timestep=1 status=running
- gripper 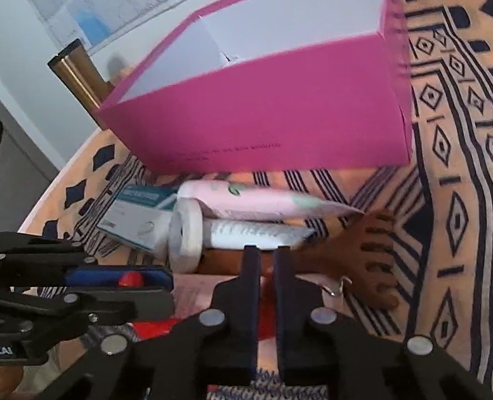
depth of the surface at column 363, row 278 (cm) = 15.7
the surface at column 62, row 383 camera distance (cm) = 5.6
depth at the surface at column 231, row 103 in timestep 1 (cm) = 21.5
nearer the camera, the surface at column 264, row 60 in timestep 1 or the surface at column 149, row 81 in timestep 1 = surface at column 264, row 60 in timestep 1
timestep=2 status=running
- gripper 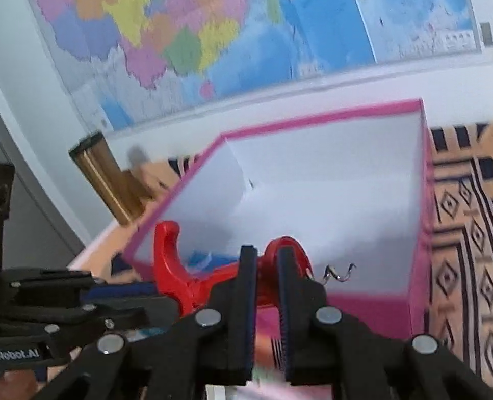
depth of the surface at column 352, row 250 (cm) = 32.0
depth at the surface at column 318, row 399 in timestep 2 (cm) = 18.5
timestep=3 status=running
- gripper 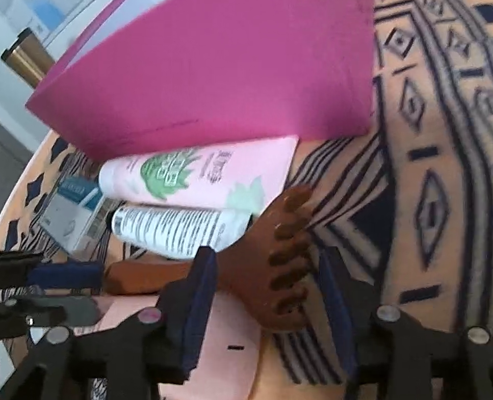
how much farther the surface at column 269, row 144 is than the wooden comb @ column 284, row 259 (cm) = 4.4
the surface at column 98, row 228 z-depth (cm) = 22.5
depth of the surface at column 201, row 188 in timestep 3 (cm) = 16.9
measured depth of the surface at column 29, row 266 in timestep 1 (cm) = 15.0
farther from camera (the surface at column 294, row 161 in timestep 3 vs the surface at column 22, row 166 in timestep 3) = surface at column 22, row 166 in timestep 3
